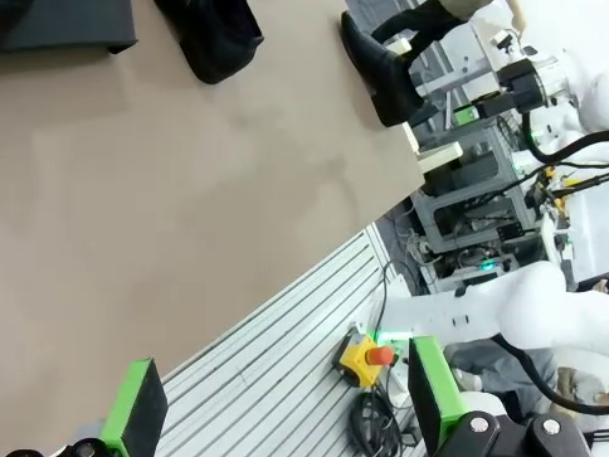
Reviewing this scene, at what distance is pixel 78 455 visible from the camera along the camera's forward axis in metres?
0.095

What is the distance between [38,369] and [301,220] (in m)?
0.427

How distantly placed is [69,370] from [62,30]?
33.2cm

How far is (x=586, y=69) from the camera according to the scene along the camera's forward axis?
0.655 meters

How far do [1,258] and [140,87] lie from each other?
0.887 ft

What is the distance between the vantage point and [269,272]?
2.002 ft

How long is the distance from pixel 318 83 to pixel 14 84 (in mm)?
544

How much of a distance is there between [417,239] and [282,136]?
7.202 ft

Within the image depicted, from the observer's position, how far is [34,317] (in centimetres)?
36.8

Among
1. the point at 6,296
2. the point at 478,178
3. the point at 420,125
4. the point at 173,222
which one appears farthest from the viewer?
the point at 420,125

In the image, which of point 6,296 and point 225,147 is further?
point 225,147

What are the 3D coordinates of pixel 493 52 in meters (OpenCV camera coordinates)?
(1.088, -0.996, 2.327)

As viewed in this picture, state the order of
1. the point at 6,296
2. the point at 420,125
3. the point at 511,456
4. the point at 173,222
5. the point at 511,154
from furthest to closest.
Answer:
the point at 420,125
the point at 511,154
the point at 173,222
the point at 6,296
the point at 511,456

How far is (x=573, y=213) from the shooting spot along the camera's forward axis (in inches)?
104.50

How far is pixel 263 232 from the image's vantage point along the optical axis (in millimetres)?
617

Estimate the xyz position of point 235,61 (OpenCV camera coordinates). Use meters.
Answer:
(-0.088, -0.219, 0.566)

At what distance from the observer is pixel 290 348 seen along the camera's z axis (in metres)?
0.789

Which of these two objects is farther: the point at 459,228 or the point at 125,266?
the point at 459,228

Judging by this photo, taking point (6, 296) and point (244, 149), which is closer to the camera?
point (6, 296)

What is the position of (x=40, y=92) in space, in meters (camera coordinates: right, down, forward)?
(-0.281, -0.147, 0.419)

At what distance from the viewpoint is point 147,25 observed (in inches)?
21.58

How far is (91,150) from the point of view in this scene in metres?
0.454

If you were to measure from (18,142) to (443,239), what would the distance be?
256.7 centimetres
